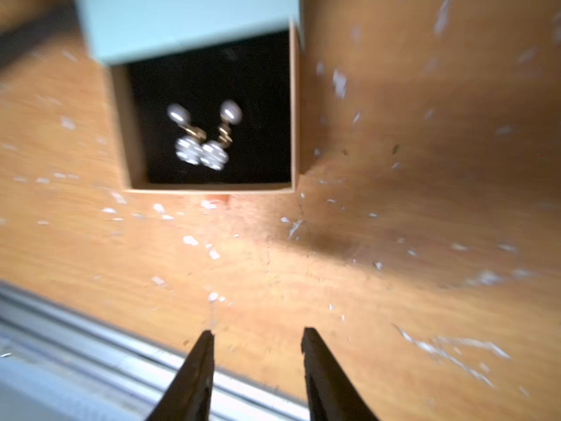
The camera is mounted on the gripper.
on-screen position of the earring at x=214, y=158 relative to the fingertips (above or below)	above
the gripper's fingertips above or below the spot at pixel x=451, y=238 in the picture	below
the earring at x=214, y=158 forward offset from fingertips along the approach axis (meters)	0.052
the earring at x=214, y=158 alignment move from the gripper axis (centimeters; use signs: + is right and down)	(-2.3, -5.6)
